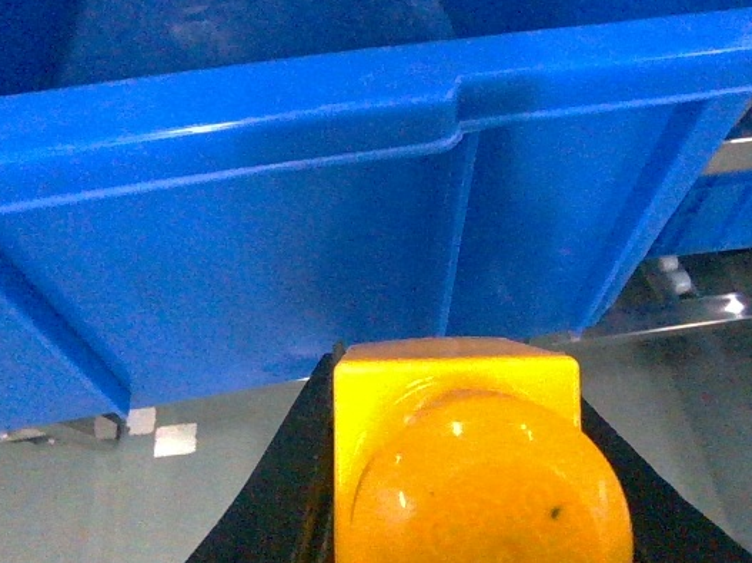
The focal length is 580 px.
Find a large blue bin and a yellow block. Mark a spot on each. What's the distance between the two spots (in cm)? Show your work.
Large blue bin: pixel (141, 260), depth ≈ 16.9 cm
Yellow block: pixel (468, 469), depth ≈ 6.1 cm
Gap across the image ≈ 8.1 cm
Depth gap = 16.9 − 6.1 = 10.8 cm
Distance = √(gap across the image² + depth gap²) = √(8.1² + 10.8²) = 13.5 cm
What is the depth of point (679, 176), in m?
0.187
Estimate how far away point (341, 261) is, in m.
0.187
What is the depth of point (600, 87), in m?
0.137
